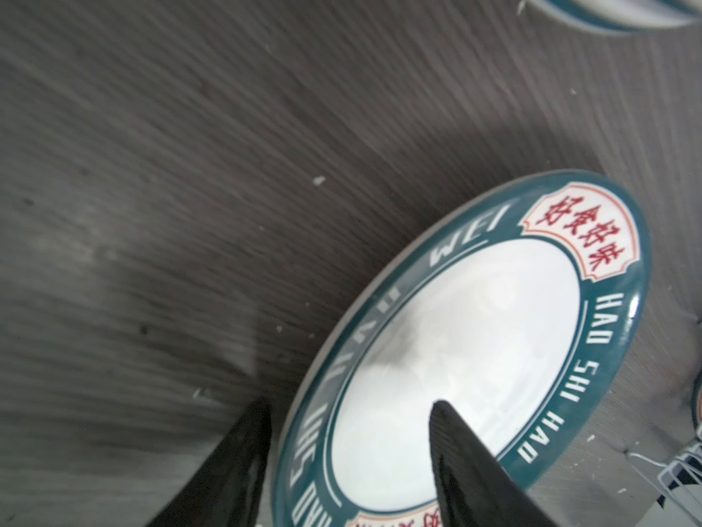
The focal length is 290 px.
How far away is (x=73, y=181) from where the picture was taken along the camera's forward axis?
5.4cm

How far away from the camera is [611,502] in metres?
0.375

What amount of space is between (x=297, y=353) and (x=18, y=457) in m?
0.068

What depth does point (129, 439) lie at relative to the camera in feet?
0.257

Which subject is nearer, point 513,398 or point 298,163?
point 298,163

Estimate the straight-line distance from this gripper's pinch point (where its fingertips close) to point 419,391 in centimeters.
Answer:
3.4

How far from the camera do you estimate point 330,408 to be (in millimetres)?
90

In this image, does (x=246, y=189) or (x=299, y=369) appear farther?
(x=299, y=369)

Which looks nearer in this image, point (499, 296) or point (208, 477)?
point (208, 477)

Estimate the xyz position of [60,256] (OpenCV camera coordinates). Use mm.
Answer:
(-58, -1, 57)

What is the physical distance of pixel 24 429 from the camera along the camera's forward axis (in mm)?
66

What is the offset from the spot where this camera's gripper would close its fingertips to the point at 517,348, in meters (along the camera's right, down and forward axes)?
(0.075, -0.013, 0.035)

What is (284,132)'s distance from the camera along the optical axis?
66 mm

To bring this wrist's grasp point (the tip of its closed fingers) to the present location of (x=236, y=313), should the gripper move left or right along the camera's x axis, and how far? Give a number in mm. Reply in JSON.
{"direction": "left", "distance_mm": 28}

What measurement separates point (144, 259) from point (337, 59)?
0.060 m

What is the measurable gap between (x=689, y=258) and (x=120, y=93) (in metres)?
0.301

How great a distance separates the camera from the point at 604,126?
0.367 feet

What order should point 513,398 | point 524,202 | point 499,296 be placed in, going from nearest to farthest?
point 524,202, point 499,296, point 513,398

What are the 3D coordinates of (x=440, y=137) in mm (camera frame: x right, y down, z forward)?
(25, -34, 83)

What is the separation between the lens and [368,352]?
9.4 cm

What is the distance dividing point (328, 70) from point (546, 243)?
9.0cm

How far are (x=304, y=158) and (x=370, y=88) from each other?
0.074ft

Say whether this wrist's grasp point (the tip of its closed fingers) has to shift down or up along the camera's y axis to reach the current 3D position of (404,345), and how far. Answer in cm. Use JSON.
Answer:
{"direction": "up", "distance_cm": 2.1}

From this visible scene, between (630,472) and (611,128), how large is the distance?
16.99 inches

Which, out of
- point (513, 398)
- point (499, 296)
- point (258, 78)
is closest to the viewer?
point (258, 78)

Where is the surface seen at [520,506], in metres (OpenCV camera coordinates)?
(0.033, 0.044, 0.060)

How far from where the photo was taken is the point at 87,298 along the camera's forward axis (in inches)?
2.44
